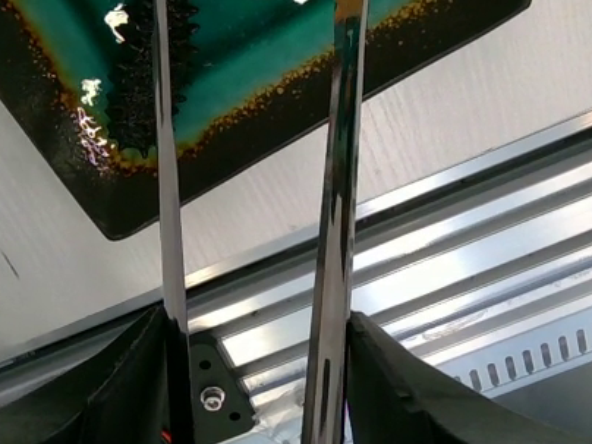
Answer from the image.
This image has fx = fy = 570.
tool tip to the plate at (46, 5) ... 159 mm
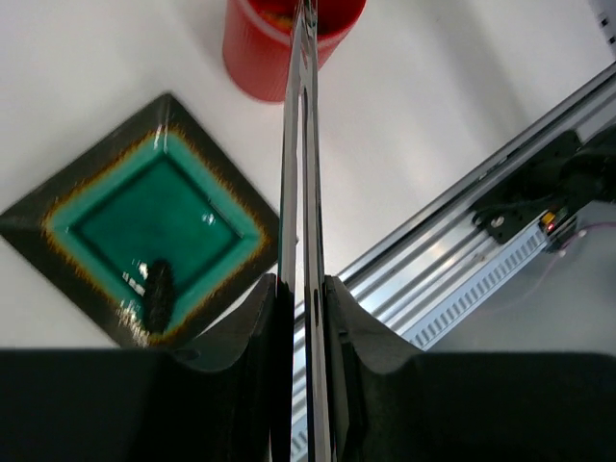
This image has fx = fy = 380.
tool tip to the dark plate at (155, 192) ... 286 mm
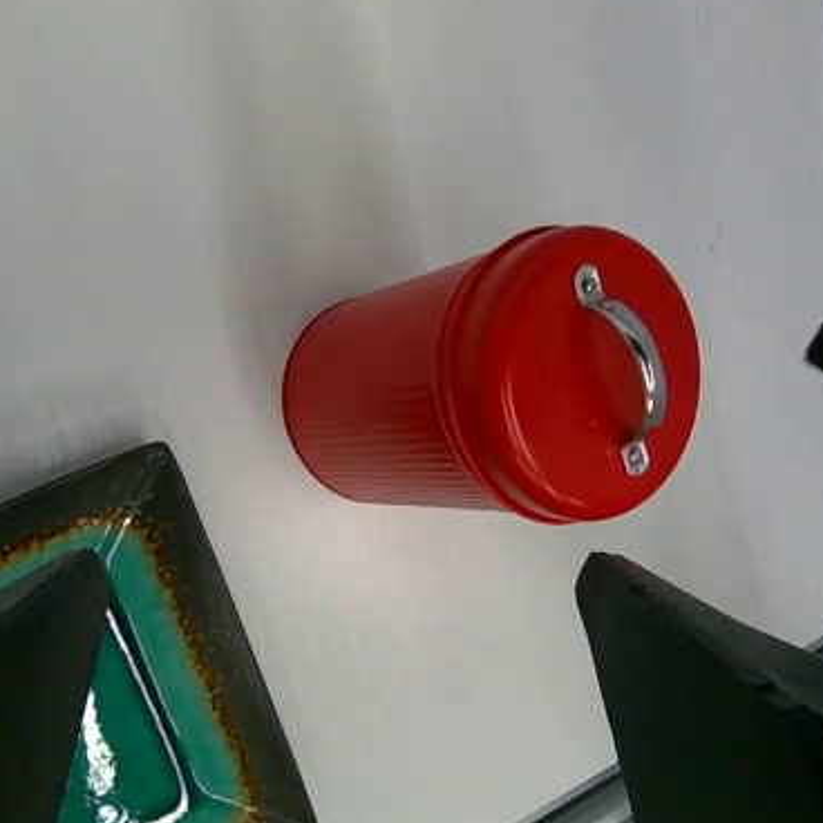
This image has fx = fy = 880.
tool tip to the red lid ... 167 mm
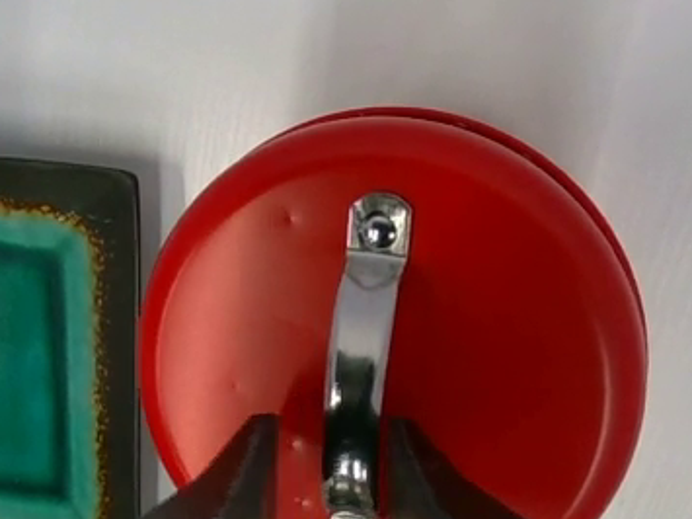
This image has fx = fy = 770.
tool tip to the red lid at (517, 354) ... 39 mm
